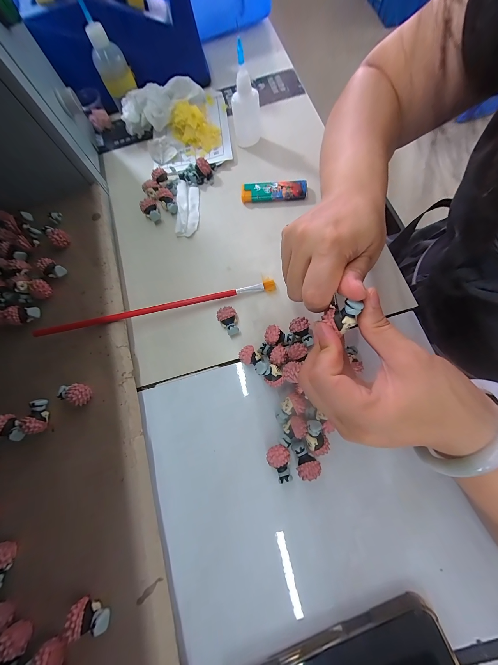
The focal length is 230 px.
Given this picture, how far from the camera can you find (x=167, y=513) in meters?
0.200

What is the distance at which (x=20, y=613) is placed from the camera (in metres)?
0.180

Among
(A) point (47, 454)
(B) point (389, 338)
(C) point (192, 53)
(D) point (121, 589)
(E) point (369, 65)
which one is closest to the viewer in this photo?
(B) point (389, 338)

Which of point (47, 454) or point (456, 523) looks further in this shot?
point (47, 454)

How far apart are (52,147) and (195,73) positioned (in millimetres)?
343

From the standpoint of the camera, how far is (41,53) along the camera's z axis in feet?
0.789

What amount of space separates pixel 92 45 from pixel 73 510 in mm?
489

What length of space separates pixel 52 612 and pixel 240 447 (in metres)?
0.188

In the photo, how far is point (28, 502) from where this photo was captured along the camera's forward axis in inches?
7.83

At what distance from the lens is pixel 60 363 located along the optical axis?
0.235 m

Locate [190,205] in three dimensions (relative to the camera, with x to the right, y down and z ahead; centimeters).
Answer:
(-7.4, -15.9, 28.8)

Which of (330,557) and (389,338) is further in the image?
(330,557)

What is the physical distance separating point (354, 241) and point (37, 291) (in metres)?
0.304

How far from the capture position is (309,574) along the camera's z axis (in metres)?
0.187

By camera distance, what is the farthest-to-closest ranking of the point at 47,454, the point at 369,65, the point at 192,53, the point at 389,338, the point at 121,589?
the point at 192,53 → the point at 369,65 → the point at 47,454 → the point at 121,589 → the point at 389,338

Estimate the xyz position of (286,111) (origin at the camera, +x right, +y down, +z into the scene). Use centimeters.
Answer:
(5.3, -30.8, 31.9)

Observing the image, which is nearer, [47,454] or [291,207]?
[47,454]

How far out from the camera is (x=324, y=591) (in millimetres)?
183

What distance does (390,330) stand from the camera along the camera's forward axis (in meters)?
0.136

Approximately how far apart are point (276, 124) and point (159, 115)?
0.157m

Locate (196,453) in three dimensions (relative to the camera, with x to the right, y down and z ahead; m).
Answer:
(-0.049, 0.114, 0.215)

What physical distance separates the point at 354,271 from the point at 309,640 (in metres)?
0.272

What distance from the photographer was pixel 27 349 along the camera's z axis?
24.4 centimetres
